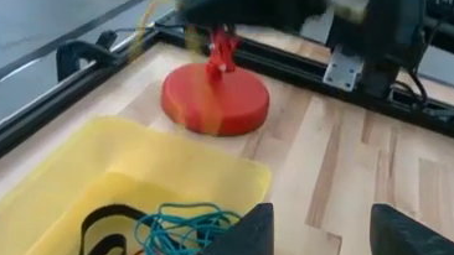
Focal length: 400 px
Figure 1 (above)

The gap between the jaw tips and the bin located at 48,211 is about 13 inches.
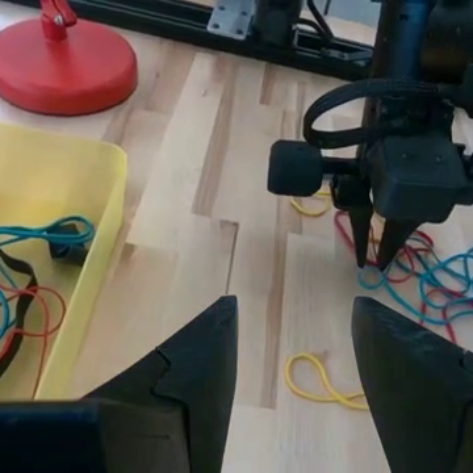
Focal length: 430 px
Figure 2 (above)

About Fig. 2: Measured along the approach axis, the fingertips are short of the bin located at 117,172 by 9 inches.
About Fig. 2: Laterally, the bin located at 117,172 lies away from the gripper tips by 5 inches left.
